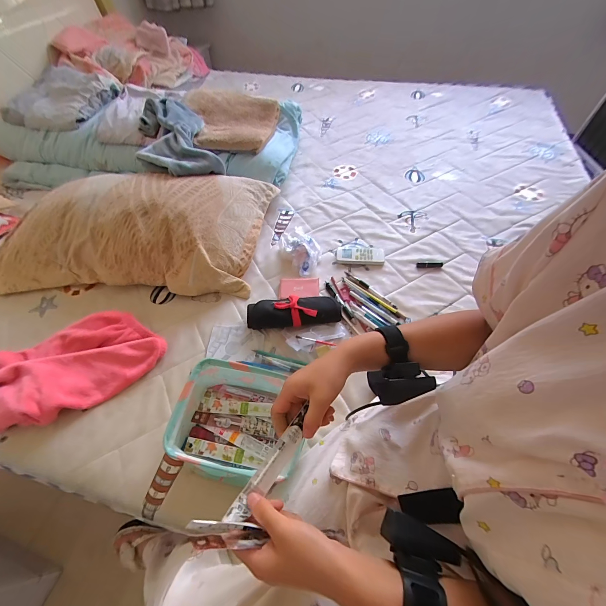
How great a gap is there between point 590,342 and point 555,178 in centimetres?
118.1

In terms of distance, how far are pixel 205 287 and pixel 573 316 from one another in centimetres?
65.0

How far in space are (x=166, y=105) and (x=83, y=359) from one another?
0.828m

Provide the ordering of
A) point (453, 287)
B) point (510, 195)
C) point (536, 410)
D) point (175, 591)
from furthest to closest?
point (510, 195)
point (453, 287)
point (175, 591)
point (536, 410)

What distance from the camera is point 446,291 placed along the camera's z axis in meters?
0.733

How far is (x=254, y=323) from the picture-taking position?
0.638m

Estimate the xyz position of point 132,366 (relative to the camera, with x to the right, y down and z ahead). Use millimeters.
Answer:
(-362, 136, 586)

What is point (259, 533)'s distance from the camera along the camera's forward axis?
0.278 m

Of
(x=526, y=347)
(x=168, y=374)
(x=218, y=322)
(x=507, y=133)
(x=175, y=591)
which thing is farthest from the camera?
(x=507, y=133)

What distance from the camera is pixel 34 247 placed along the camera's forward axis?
70.9cm

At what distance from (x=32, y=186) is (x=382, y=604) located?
56.62 inches

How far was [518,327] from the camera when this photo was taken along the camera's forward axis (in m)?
0.273

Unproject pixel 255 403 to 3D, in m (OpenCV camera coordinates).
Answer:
(-0.093, 0.195, 0.539)

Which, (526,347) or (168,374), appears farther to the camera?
(168,374)

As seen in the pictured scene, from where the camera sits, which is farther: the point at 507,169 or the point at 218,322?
the point at 507,169

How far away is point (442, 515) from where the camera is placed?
317 millimetres

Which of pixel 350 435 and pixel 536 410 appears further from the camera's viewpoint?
pixel 350 435

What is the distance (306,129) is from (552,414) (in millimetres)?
1356

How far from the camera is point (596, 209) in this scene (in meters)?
0.198

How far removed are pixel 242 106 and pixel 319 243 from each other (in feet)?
2.052

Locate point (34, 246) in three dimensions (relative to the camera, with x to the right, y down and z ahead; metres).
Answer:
(-0.688, -0.143, 0.708)

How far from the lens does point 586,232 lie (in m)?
0.204

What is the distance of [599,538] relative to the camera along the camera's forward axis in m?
0.176
